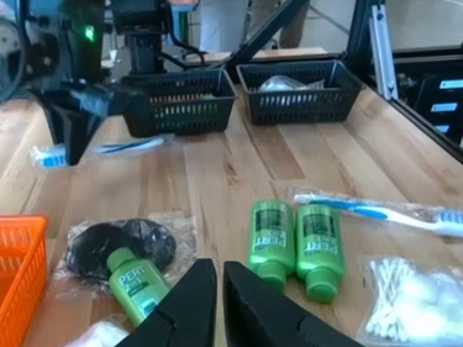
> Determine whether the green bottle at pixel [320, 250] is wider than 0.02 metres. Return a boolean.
True
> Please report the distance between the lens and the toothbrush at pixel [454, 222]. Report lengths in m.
0.355 metres.
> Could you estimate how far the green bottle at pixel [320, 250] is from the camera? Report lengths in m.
0.323 metres.
